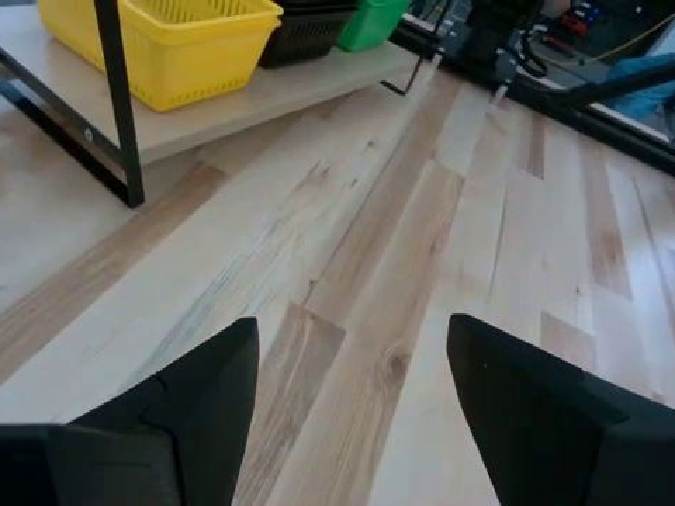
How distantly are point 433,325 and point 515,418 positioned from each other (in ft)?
0.795

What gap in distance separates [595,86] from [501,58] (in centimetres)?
14.0

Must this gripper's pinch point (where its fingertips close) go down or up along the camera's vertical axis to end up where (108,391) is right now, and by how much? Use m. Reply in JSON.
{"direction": "down", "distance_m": 0.047}

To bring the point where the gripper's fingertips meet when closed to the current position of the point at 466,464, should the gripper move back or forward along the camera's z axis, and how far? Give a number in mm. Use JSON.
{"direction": "forward", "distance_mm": 143}

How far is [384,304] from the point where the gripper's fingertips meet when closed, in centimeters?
20.8

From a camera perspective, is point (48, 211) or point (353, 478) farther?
point (48, 211)

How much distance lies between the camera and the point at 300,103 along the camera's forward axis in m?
0.390

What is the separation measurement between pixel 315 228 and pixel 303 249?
26 mm

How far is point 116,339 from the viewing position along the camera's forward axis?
0.231m

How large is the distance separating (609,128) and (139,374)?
733mm

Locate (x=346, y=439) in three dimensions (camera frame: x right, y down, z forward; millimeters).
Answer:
(4, 98, 238)

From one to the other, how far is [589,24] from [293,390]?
2834mm

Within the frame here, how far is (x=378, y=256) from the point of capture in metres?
0.348

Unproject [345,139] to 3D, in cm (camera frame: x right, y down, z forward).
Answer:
(0.7, -11.2, 45.4)

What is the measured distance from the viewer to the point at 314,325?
28.2 cm

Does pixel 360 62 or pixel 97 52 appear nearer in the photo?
pixel 97 52

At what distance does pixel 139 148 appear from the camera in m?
0.269

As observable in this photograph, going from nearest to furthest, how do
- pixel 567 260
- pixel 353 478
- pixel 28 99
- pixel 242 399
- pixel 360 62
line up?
pixel 242 399 < pixel 353 478 < pixel 28 99 < pixel 567 260 < pixel 360 62

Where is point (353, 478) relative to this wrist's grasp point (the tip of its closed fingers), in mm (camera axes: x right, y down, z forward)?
(4, 92, 116)

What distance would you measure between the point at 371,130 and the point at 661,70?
1.455ft

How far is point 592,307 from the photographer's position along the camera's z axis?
397 mm

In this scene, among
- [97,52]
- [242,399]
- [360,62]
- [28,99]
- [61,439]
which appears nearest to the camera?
[61,439]

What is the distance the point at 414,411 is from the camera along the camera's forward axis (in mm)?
264

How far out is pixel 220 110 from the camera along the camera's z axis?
0.328 meters

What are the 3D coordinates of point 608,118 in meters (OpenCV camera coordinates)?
(0.414, -0.206, 0.721)

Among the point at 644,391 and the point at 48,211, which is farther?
the point at 644,391

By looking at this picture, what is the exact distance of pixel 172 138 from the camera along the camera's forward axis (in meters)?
0.287
